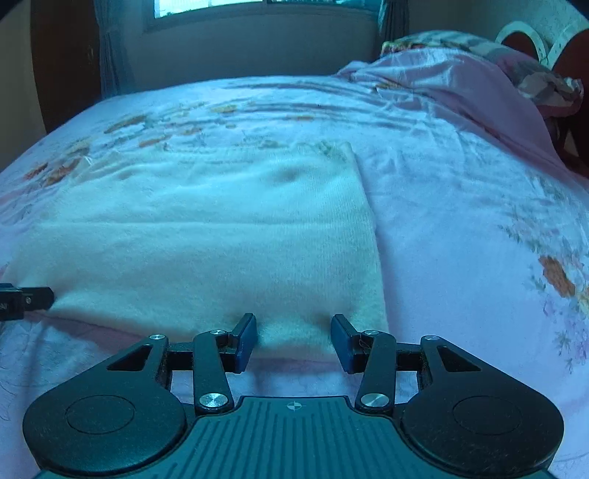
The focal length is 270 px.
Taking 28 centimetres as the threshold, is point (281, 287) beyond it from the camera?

no

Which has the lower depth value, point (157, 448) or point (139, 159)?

point (157, 448)

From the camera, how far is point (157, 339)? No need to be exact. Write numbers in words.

eight centimetres

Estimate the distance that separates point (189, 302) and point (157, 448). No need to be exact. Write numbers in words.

fourteen centimetres

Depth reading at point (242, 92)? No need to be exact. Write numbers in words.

sixty-nine centimetres

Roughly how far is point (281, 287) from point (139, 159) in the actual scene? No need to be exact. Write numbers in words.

thirty centimetres

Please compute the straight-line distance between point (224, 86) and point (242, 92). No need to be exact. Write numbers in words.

eighteen centimetres

